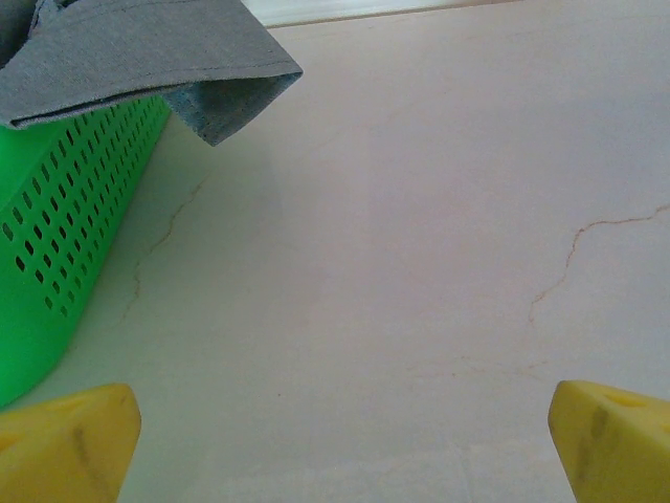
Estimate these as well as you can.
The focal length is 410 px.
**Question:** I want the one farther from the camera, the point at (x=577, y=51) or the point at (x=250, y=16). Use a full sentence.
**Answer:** Of the pair the point at (x=577, y=51) and the point at (x=250, y=16), the one farther out is the point at (x=577, y=51).

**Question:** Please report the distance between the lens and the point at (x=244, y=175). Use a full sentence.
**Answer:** The estimated depth of the point at (x=244, y=175) from the camera is 9.8 inches.

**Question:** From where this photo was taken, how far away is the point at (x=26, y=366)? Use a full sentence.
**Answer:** The camera is separated from the point at (x=26, y=366) by 6.1 inches.

